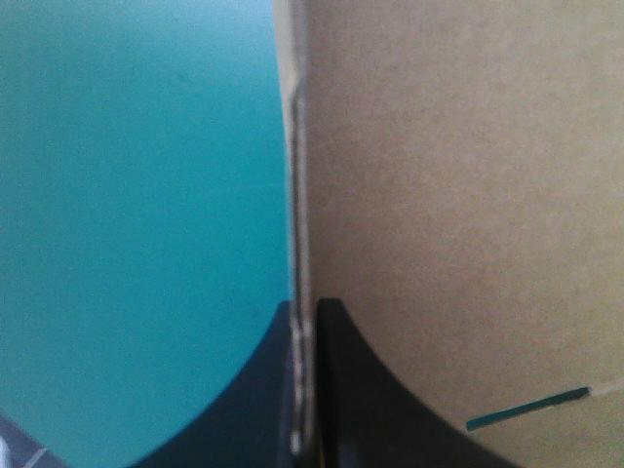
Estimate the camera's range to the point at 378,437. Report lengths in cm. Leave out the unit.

6.4

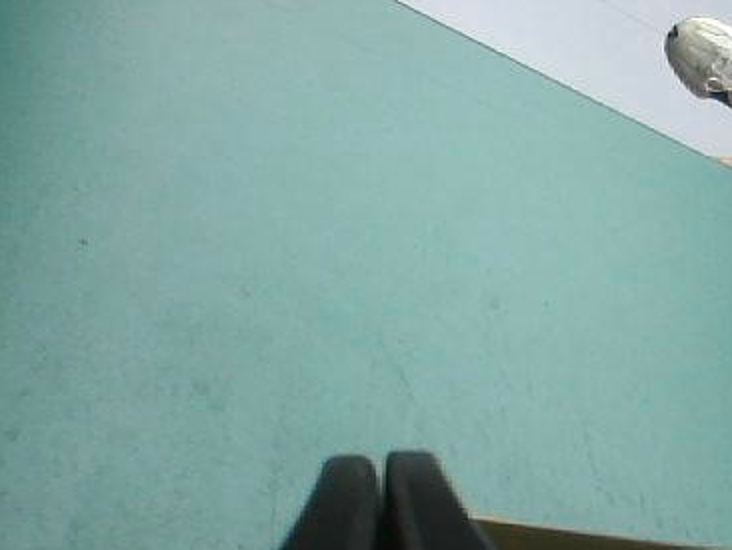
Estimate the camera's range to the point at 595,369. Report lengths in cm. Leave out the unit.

49.8

